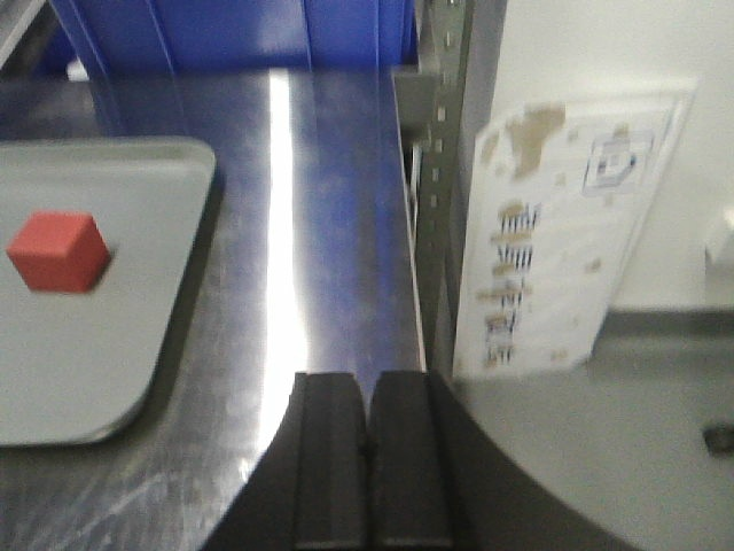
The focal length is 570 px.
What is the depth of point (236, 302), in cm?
32.9
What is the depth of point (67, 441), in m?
0.254
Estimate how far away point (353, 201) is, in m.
0.393
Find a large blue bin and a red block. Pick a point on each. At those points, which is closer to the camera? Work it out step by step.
Large blue bin: pixel (120, 37), depth ≈ 52.7 cm
Red block: pixel (60, 253), depth ≈ 30.7 cm
Comparison: 30.7 < 52.7
Closer: red block
